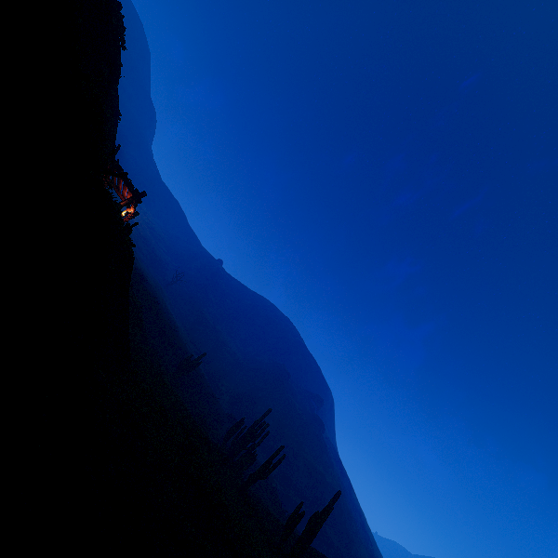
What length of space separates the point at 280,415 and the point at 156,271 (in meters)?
46.0

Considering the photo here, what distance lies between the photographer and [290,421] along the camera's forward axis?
6227cm

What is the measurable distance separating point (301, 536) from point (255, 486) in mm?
20412

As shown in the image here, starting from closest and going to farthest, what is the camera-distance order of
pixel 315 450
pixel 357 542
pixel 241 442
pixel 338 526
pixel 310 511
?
pixel 241 442
pixel 310 511
pixel 338 526
pixel 357 542
pixel 315 450

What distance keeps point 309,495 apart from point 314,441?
52.7ft

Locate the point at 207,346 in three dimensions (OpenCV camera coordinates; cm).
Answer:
(-1543, 1470, 6420)

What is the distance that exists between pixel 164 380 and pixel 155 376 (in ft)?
4.87

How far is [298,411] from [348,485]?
24.1m

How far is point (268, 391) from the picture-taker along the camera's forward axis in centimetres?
6584

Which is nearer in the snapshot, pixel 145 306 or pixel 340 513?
pixel 145 306

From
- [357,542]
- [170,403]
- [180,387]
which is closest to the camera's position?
[170,403]

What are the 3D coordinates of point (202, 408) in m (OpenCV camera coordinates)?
(-9.37, 15.88, 36.06)

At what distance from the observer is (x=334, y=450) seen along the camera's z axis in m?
78.6

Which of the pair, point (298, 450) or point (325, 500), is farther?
point (298, 450)

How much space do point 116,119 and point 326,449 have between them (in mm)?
71314

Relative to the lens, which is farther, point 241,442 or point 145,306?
point 145,306

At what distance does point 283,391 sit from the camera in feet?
229

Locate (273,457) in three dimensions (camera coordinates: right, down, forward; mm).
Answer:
(-326, 11264, 18659)

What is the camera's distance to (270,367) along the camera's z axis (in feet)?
253

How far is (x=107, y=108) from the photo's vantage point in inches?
521

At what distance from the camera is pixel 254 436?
24530 millimetres

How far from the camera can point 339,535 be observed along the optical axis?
4793 centimetres

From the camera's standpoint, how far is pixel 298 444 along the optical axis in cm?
5844
